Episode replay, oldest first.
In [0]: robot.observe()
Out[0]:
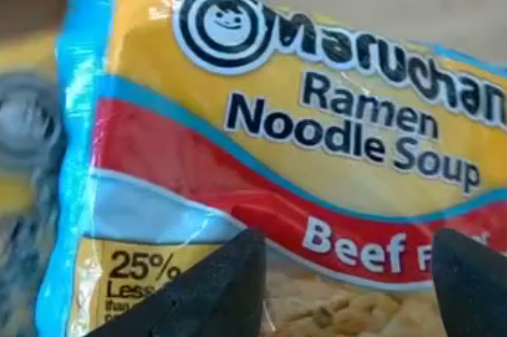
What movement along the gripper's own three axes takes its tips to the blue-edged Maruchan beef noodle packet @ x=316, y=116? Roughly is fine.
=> 0 inches left, 1 inch up and 0 inches forward
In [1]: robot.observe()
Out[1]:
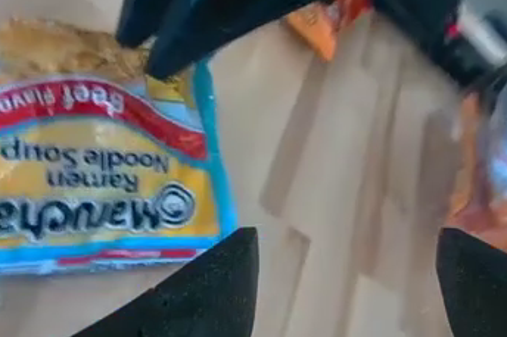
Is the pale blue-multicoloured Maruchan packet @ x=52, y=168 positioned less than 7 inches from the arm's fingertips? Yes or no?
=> yes
